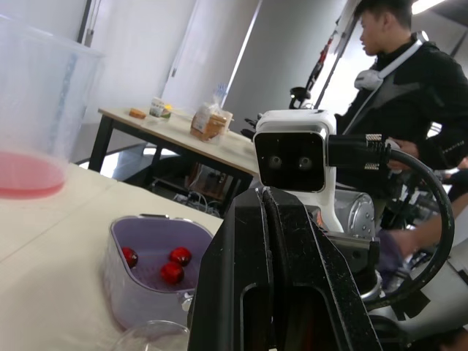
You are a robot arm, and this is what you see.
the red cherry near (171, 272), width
approx. 3.1 centimetres
